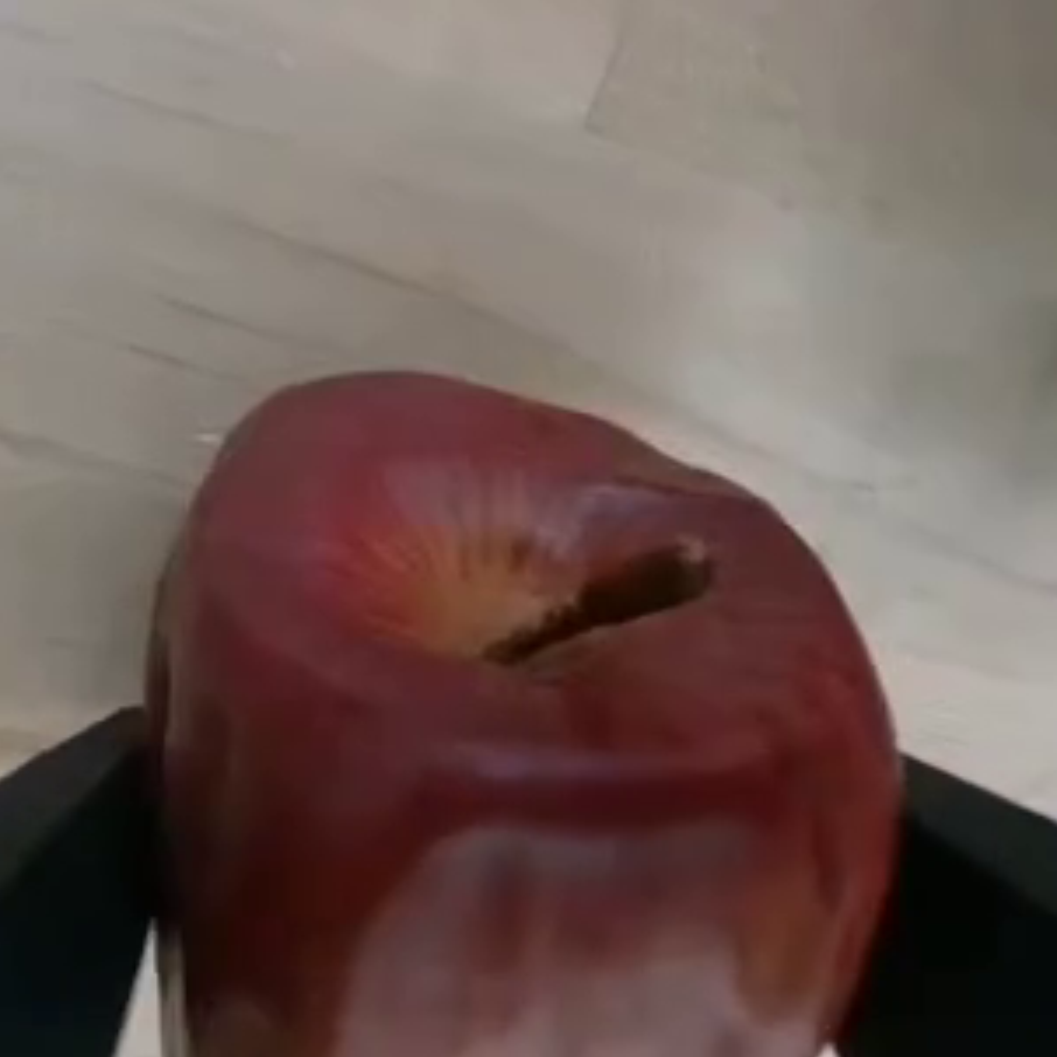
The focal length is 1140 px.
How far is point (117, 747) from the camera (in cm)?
9.3
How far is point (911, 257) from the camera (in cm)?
11.6
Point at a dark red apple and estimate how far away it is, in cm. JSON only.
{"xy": [512, 782], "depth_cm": 6.7}
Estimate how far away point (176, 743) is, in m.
0.084
